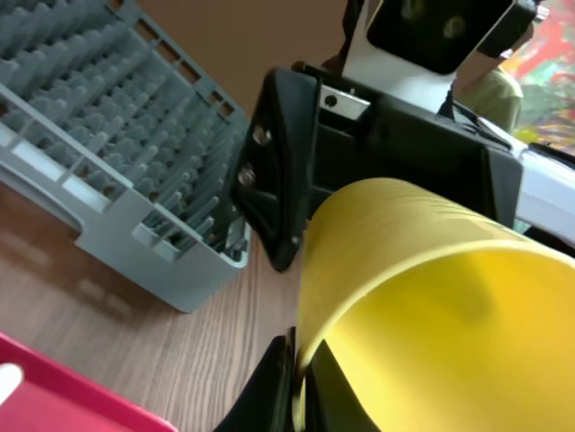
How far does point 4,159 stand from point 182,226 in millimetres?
179

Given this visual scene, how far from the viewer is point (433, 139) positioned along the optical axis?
16.9cm

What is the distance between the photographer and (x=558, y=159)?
0.322 m

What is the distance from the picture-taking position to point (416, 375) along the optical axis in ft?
0.417

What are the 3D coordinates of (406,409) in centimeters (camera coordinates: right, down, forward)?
(3.7, 6.1, 12.0)

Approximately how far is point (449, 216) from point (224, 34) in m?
0.794

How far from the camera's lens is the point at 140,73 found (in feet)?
2.369

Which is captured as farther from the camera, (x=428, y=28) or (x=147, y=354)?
(x=147, y=354)

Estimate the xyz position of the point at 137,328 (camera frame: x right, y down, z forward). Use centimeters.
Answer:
(-16.6, 12.4, 43.6)

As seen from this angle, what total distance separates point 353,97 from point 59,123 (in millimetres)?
450

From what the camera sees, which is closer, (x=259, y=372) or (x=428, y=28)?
(x=259, y=372)

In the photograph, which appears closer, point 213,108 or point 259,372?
point 259,372

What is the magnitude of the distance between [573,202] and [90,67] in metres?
0.650

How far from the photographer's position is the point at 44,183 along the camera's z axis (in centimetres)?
39.7

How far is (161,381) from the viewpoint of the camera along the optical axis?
417 millimetres

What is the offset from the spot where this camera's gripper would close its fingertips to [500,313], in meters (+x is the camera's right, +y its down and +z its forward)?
(0.063, -0.004, 0.021)

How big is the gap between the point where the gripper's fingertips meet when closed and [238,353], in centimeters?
46.8

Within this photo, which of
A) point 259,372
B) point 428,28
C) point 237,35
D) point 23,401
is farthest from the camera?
point 237,35

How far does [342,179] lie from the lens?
0.187 meters

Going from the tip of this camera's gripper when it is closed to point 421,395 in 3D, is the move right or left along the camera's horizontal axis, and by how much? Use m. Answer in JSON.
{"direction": "right", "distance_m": 0.040}

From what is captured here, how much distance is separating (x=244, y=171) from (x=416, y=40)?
0.089m

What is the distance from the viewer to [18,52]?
51.0 cm

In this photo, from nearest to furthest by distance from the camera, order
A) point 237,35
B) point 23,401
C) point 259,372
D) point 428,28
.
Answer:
point 259,372
point 428,28
point 23,401
point 237,35

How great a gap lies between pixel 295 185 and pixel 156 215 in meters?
0.340

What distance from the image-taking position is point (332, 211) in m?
0.129

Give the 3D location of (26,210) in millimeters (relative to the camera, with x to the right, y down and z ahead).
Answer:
(-276, -6, 420)

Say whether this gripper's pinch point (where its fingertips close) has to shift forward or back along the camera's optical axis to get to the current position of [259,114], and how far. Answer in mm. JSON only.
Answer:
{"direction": "forward", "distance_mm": 67}
